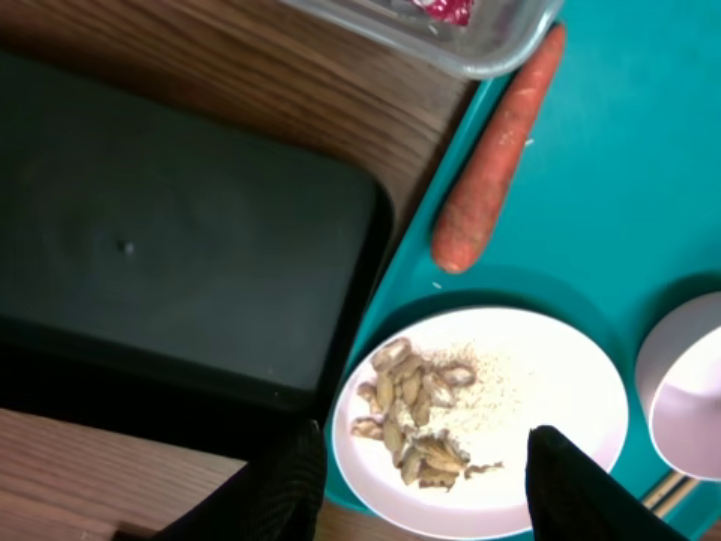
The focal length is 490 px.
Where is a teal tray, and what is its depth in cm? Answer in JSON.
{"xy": [712, 175], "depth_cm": 26.6}
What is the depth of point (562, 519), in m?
0.07
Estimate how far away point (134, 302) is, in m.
0.28
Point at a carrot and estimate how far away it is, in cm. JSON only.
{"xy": [478, 196], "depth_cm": 24.1}
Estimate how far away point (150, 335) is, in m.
0.29
